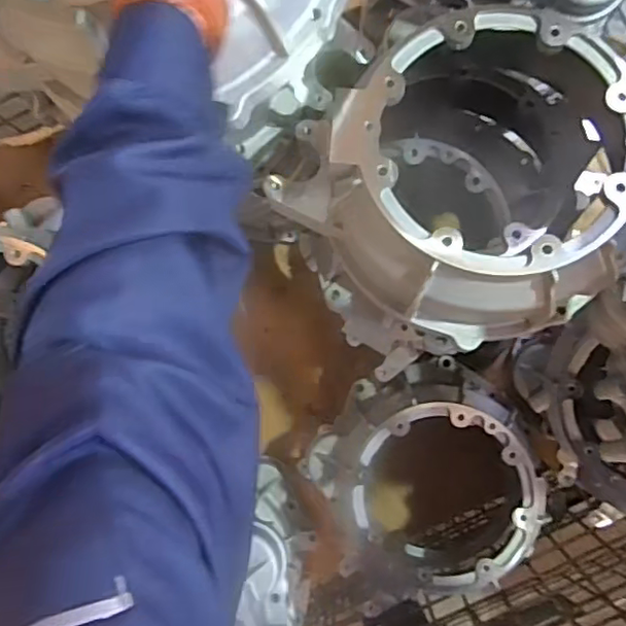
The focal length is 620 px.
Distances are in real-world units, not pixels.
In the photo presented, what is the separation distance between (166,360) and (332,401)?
79.5cm

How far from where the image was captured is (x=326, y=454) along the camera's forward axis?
911 mm

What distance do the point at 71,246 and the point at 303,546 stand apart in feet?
2.787

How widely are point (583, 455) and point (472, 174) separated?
387 mm

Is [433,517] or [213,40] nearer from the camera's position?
[213,40]

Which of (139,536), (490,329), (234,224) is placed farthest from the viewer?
(490,329)

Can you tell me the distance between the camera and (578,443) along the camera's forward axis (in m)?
0.794

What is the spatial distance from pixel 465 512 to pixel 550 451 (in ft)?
0.769

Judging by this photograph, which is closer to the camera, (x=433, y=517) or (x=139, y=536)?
(x=139, y=536)

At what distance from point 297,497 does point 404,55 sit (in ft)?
2.463

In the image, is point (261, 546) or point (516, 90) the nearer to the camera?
point (516, 90)

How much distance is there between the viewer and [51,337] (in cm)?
27.5

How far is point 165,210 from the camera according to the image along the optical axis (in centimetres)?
29.6

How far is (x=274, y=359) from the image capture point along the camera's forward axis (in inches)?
42.11

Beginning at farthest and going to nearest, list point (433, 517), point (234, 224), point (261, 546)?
point (433, 517) > point (261, 546) > point (234, 224)

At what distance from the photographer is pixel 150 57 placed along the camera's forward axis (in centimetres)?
31.4

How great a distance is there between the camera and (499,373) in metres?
1.083

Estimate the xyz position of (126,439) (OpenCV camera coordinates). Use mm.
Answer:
(-71, 48, 236)

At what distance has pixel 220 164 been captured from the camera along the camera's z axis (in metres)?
0.318

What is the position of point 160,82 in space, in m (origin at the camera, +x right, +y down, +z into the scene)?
(-0.078, -0.118, 0.318)

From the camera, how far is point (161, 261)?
292 mm

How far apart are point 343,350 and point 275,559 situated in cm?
40.9

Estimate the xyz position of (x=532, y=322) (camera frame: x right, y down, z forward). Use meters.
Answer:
(0.212, 0.009, 0.592)
